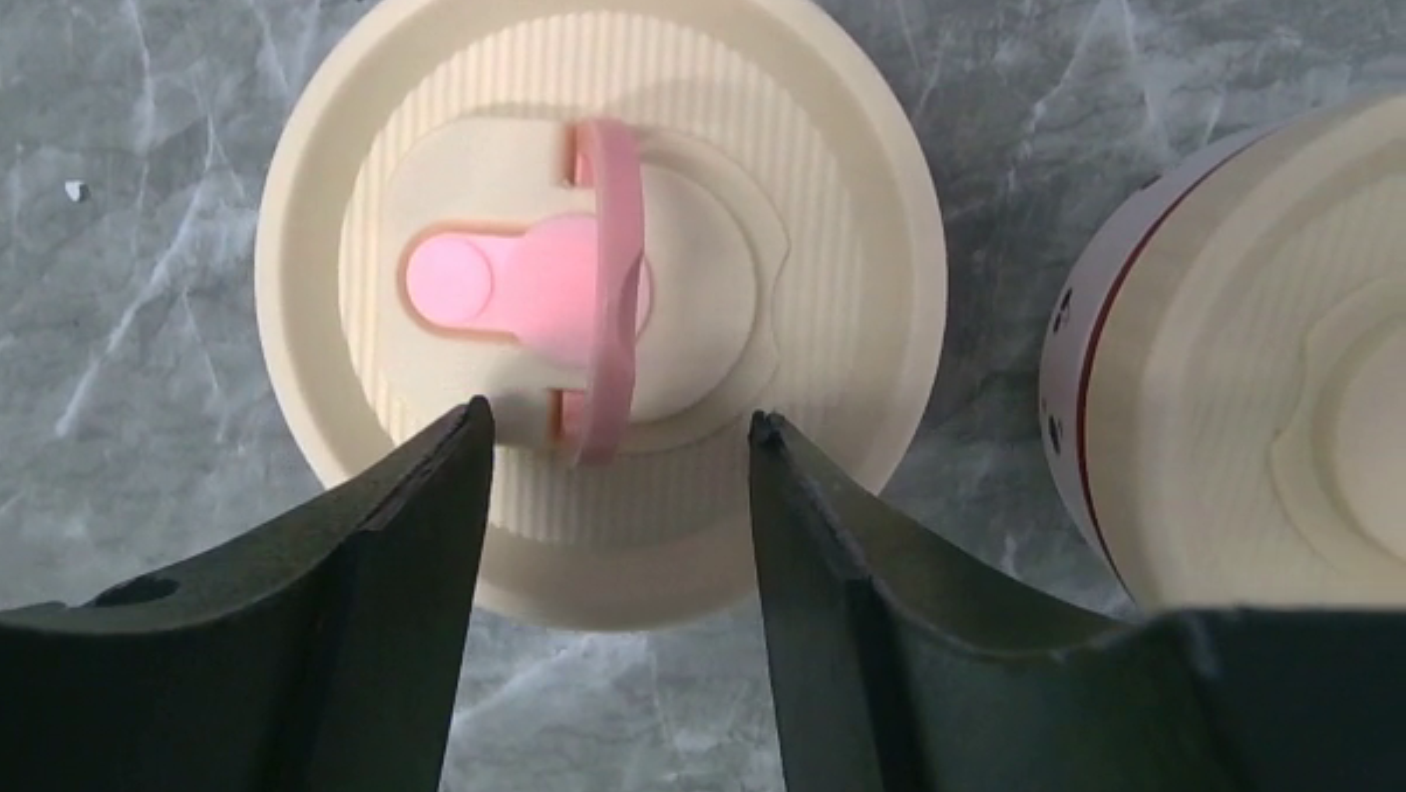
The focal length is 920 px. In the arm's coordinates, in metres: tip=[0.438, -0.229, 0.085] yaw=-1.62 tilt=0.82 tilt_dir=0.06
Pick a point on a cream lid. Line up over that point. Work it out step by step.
Cream lid: pixel (1243, 447)
Going straight down, the gripper lands at: (619, 427)
Gap right in the image ≈ 0.099 m
Gap up in the image ≈ -0.001 m
Image right, in the arm's axes = (cos(yaw), sin(yaw)) = (cos(-1.62), sin(-1.62)) = (-0.049, -0.999)
Image up, in the arm's axes = (-sin(yaw), cos(yaw)) = (0.999, -0.049)
Move = gap right × image right + gap up × image up = 0.099 × (-0.049, -0.999) + (-0.001) × (0.999, -0.049) = (-0.006, -0.099) m
Target = tip + move = (0.438, -0.229) + (-0.006, -0.099) = (0.432, -0.328) m
Distance to move = √((-0.006)² + (-0.099)²) = 0.099 m
Lined up already (within 0.02 m)? 0.099 ≥ 0.02, so no
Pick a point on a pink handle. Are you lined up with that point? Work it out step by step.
Pink handle: pixel (603, 143)
Going straight down, the gripper lands at: (619, 427)
Gap right in the image ≈ -0.001 m
Gap up in the image ≈ 0.045 m
Image right, in the arm's axes = (cos(yaw), sin(yaw)) = (cos(-1.62), sin(-1.62)) = (-0.049, -0.999)
Image up, in the arm's axes = (-sin(yaw), cos(yaw)) = (0.999, -0.049)
Move = gap right × image right + gap up × image up = -0.001 × (-0.049, -0.999) + 0.045 × (0.999, -0.049) = (0.045, -0.001) m
Target = tip + move = (0.438, -0.229) + (0.045, -0.001) = (0.483, -0.230) m
Distance to move = √(0.045² + (-0.001)²) = 0.045 m
Lined up (within 0.02 m)? 0.045 ≥ 0.02, so no
